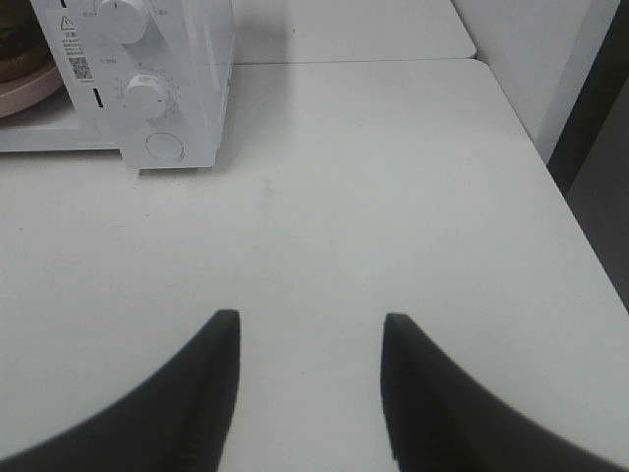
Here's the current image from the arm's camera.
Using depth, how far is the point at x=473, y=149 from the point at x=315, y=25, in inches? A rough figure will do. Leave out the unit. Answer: 14
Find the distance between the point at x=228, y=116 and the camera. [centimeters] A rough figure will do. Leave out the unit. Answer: 60
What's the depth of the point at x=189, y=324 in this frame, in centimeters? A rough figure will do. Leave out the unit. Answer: 41
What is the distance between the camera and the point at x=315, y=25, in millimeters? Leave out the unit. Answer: 758
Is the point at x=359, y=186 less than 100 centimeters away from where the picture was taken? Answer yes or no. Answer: Yes.
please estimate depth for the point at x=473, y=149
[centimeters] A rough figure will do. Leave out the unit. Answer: 56
